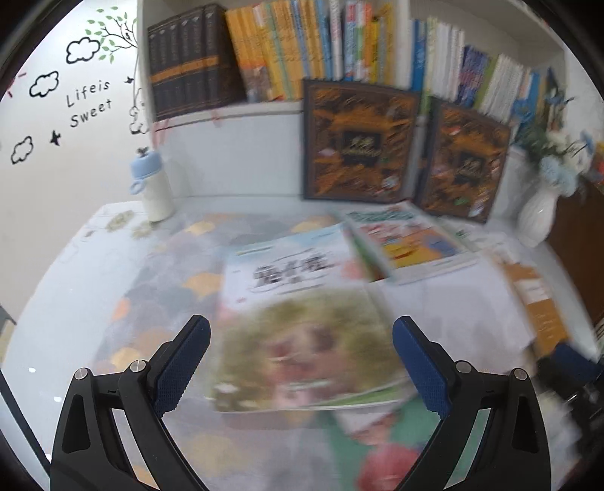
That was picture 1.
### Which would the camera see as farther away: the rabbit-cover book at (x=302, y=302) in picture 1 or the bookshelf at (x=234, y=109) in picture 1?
The bookshelf.

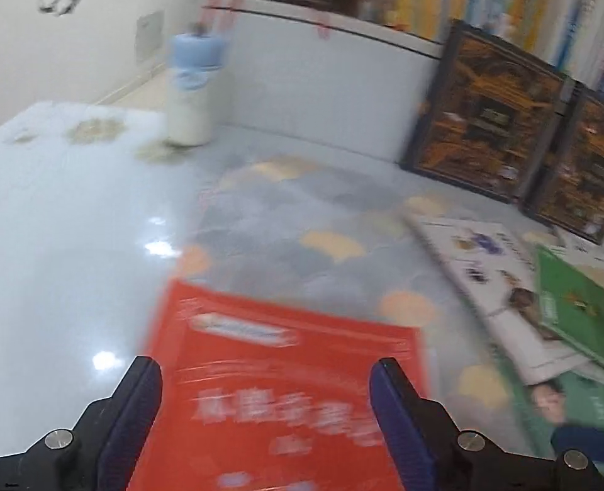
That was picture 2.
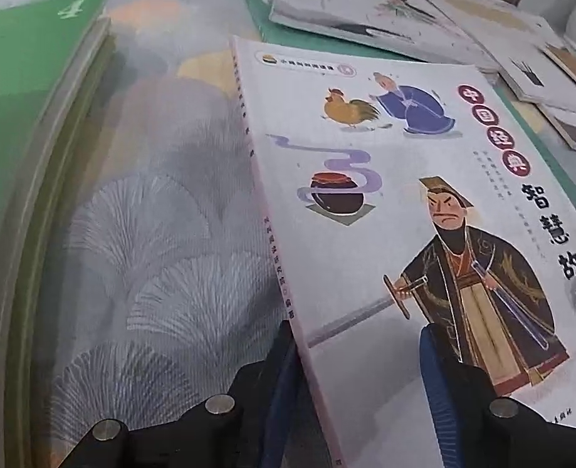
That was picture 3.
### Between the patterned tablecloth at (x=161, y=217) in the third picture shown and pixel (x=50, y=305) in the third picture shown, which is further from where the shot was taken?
The patterned tablecloth at (x=161, y=217) in the third picture shown.

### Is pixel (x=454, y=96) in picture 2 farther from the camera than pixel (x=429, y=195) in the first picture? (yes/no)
Yes.

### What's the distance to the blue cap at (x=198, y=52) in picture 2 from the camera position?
0.38 m.

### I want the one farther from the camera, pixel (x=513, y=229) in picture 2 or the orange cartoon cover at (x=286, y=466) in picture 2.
Pixel (x=513, y=229) in picture 2.

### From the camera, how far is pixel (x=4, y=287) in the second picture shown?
0.23 m.

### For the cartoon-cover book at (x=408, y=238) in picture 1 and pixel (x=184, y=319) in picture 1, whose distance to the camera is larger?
The cartoon-cover book at (x=408, y=238) in picture 1.

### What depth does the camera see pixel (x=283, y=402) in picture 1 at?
0.16 m.

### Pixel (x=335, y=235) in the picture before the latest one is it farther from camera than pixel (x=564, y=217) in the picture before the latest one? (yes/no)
No.

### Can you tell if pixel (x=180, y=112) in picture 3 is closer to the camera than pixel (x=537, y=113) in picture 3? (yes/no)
Yes.

